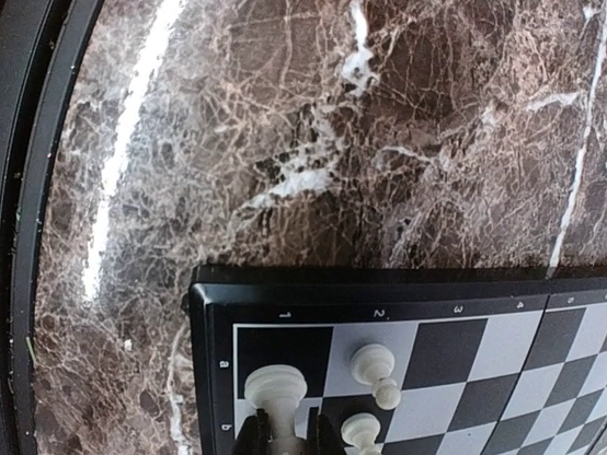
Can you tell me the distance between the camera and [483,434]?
6.14 inches

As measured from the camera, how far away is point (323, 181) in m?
0.12

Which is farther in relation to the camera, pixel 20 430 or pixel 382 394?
pixel 20 430

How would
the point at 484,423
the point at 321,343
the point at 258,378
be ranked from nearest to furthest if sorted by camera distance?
the point at 258,378
the point at 321,343
the point at 484,423

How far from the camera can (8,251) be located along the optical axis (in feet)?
0.37

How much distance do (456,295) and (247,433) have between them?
8.7cm

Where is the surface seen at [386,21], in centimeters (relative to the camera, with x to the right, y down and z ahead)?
(2.8, -6.8, 10.9)

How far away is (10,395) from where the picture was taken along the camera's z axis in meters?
0.13

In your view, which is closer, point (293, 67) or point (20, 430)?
point (293, 67)

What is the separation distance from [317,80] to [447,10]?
5.5 centimetres

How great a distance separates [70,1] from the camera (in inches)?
3.58

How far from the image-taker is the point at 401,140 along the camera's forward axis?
12.2 centimetres

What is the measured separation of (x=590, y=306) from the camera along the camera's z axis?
14.3 centimetres

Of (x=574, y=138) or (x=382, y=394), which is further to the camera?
(x=574, y=138)

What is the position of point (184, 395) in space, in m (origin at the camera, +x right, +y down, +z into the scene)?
(-0.049, 0.070, 0.141)

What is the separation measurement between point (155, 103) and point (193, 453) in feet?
0.51

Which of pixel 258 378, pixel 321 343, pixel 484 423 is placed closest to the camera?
pixel 258 378

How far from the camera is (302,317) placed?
4.65 inches

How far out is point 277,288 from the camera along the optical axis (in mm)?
116

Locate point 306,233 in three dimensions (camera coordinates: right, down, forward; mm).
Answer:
(1, 2, 127)

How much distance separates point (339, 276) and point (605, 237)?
0.15 meters

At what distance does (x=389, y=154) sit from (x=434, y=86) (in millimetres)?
29

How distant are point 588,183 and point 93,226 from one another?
0.683 feet
